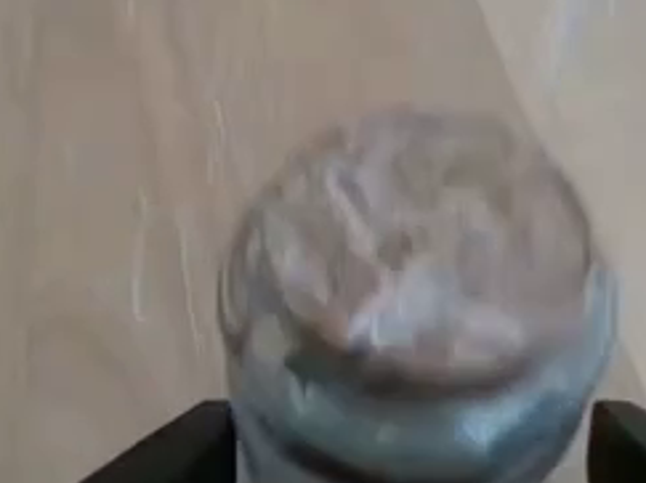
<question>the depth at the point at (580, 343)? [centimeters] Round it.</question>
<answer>Approximately 9 cm.</answer>
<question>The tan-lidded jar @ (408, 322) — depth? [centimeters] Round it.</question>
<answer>8 cm, roughly.</answer>
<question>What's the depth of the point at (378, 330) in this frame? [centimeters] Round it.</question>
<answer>The point at (378, 330) sits about 8 cm away.</answer>
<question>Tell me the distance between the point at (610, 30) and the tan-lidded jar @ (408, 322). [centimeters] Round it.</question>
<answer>Approximately 12 cm.</answer>
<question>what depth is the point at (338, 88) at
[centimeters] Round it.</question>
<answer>Roughly 17 cm.</answer>
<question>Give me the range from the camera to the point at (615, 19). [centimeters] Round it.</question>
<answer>Approximately 18 cm.</answer>
